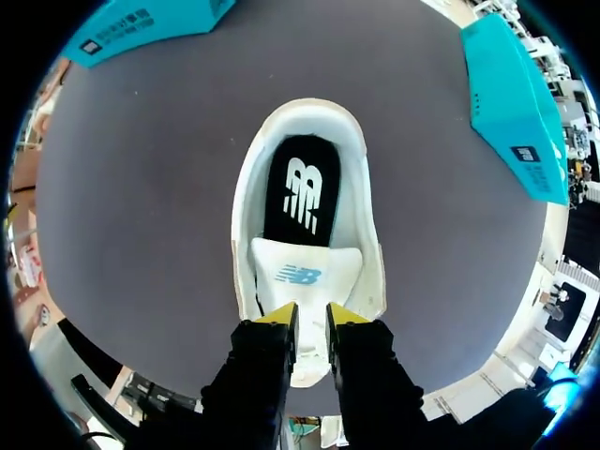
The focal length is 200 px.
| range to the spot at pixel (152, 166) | 6.4 in |
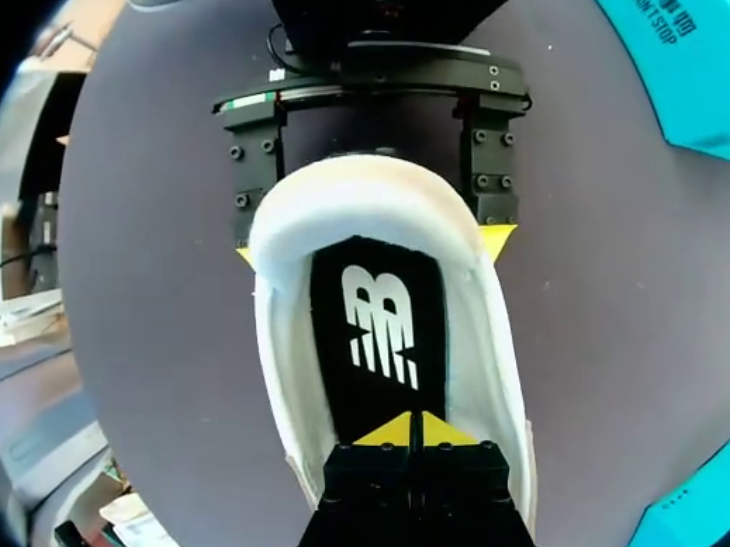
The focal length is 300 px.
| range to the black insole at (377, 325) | 5.0 in |
